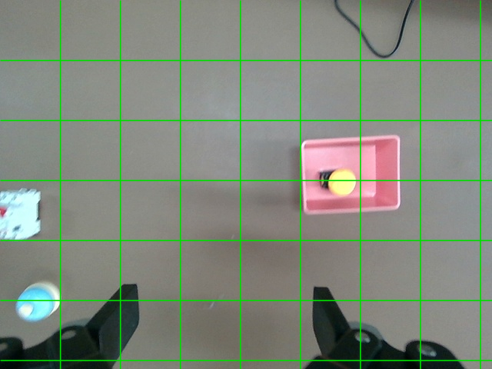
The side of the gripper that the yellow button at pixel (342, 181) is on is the right.
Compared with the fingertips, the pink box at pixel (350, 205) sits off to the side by 18 centimeters to the right.
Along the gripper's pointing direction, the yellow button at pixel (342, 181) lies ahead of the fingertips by 27 centimeters.
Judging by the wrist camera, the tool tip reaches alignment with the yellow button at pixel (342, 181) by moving up.
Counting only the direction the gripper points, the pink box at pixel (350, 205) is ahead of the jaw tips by 31 centimeters.
